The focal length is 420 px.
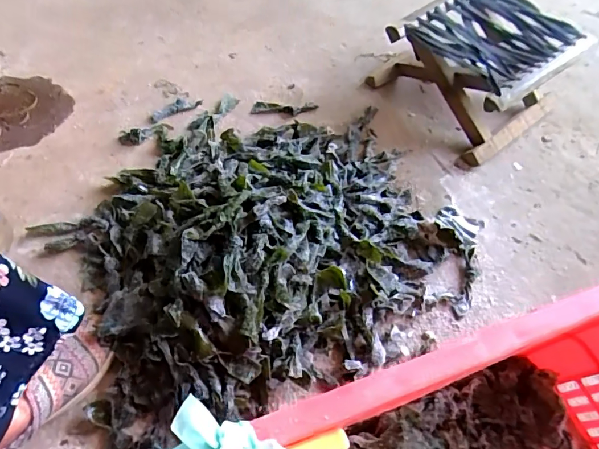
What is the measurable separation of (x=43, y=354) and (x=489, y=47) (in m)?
0.74

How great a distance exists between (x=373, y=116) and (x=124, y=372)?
1.826ft

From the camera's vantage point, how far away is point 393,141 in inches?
28.69

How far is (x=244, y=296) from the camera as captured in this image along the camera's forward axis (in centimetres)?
46.9

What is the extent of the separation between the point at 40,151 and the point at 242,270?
1.371ft

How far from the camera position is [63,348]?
46.7cm

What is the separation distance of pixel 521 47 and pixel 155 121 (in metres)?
0.60

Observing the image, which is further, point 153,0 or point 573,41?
point 153,0

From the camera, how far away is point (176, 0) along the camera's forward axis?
883 millimetres

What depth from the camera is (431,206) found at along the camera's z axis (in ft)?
2.25

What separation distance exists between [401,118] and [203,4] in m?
0.52

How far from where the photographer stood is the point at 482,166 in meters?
0.73

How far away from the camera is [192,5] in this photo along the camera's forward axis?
36.38 inches

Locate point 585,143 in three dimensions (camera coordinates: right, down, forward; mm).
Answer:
(495, -144, 789)

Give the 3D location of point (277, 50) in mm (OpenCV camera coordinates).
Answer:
(-47, -346, 827)

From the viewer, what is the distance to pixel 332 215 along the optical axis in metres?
0.57

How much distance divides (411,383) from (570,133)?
0.73 meters

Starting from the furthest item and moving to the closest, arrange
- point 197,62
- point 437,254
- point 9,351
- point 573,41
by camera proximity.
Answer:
point 197,62, point 573,41, point 437,254, point 9,351

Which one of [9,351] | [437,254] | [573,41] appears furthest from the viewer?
[573,41]

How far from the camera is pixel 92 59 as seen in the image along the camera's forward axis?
0.78 meters

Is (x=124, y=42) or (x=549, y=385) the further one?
(x=124, y=42)

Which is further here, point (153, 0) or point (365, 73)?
point (153, 0)

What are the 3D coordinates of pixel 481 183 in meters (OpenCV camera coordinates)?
(0.291, -0.067, 0.714)
